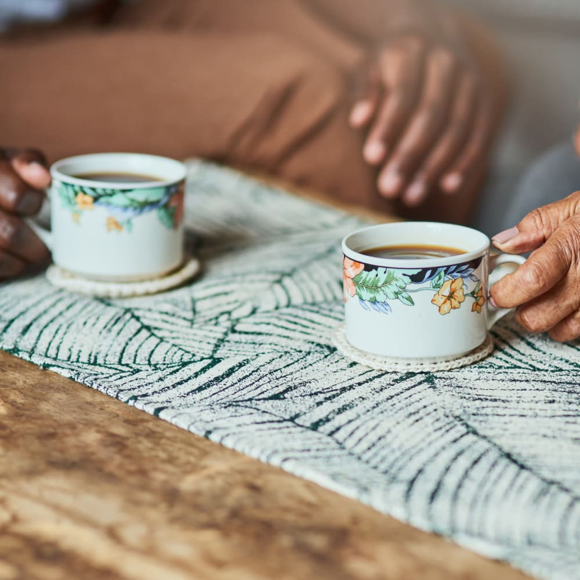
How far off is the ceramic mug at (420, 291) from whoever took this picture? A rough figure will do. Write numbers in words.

sixty-two centimetres

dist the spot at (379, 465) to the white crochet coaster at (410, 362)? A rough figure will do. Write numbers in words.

ten centimetres

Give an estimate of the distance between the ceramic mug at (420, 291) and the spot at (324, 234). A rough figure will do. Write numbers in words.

twenty-eight centimetres

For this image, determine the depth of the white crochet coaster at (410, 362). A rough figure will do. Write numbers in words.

sixty-four centimetres

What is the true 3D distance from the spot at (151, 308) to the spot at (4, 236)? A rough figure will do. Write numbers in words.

twelve centimetres

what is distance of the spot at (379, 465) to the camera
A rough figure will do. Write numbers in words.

fifty-six centimetres

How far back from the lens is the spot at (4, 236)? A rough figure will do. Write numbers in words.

seventy-seven centimetres

